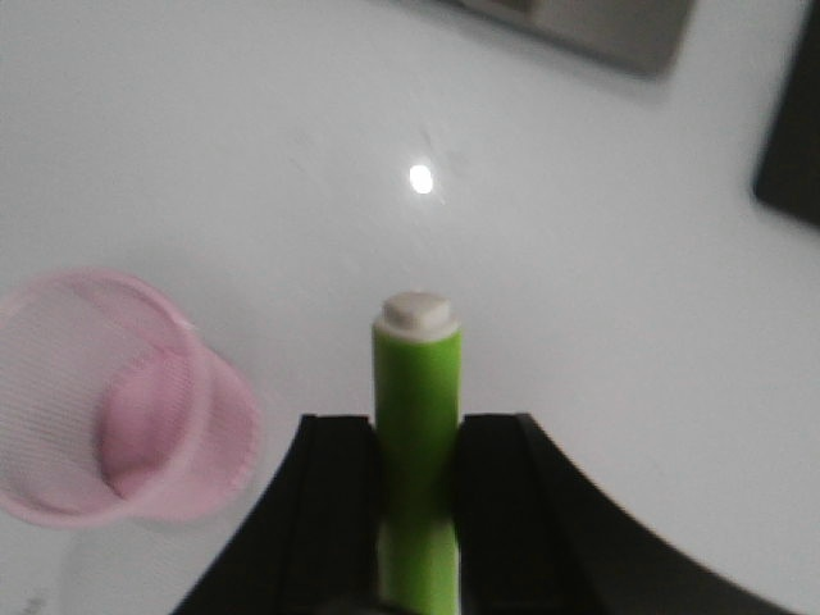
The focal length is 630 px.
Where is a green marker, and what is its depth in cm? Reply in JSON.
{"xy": [417, 332], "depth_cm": 10.5}
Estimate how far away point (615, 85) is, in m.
0.376
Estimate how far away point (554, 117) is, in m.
0.371
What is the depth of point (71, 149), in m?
0.370
